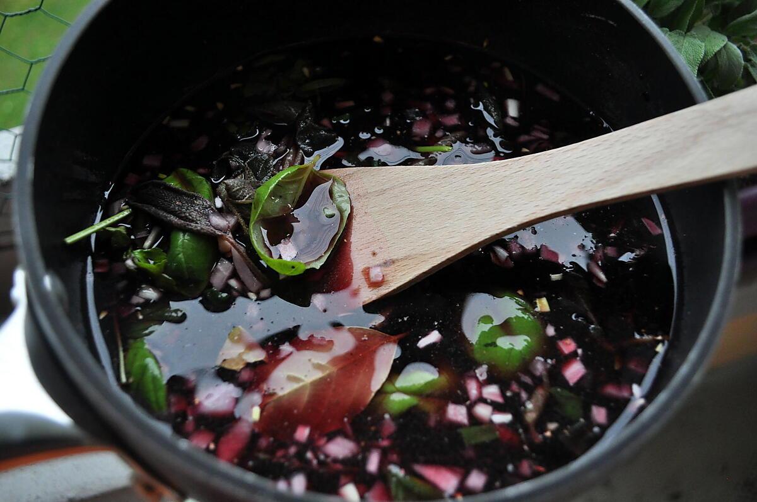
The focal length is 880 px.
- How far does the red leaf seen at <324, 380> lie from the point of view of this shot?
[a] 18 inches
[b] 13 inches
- b
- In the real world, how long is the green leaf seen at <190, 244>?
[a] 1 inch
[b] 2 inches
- b
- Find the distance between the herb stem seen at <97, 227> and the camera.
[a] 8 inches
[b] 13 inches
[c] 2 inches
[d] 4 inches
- b
